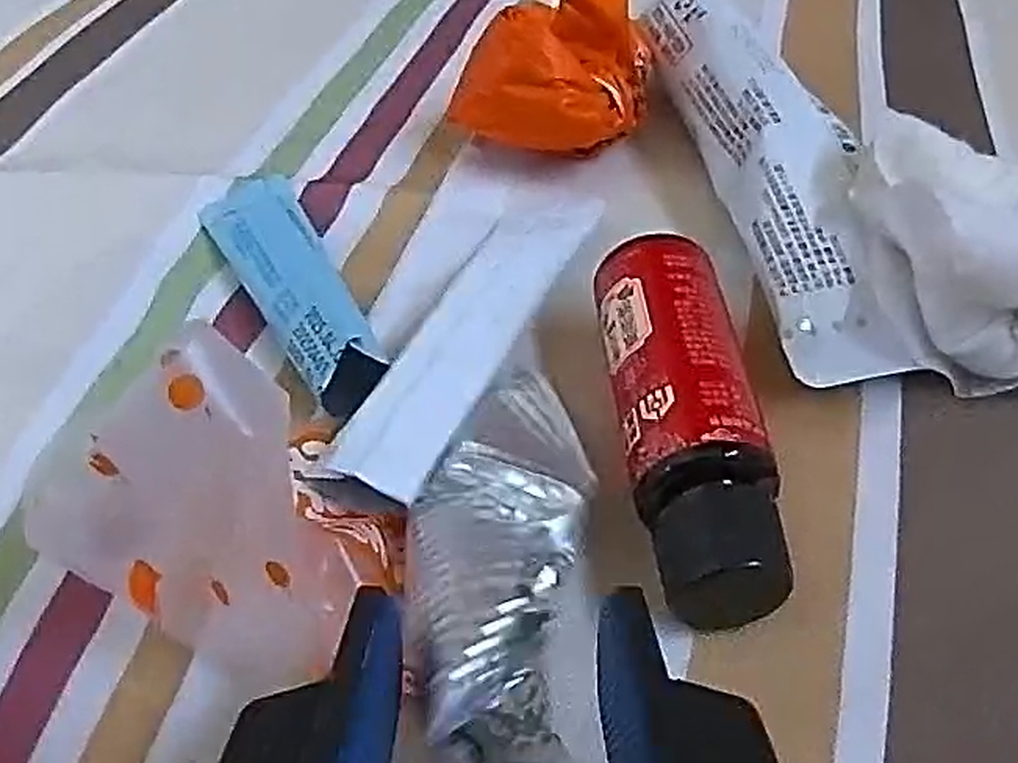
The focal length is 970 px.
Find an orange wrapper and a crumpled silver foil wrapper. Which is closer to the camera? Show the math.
Orange wrapper: pixel (554, 74), depth ~ 20.8 cm
Crumpled silver foil wrapper: pixel (499, 604), depth ~ 13.1 cm
Comparison: 13.1 < 20.8
Answer: crumpled silver foil wrapper
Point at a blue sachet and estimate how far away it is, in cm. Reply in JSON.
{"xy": [286, 286], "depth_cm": 19.4}
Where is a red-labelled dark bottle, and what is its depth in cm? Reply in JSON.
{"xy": [688, 401], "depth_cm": 14.9}
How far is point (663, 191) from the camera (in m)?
0.222
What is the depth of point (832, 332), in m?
0.172
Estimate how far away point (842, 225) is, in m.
0.181
